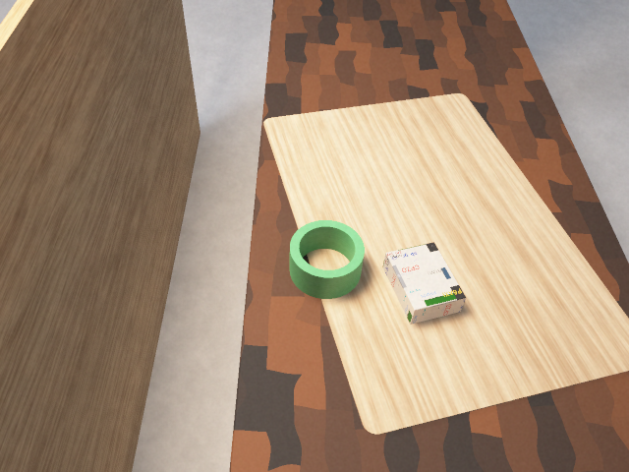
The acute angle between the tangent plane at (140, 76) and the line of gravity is 0°.
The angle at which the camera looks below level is 49°.
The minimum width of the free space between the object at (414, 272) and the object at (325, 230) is 3 centimeters.
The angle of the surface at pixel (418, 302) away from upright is 89°.
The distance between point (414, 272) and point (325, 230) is 14 centimeters.
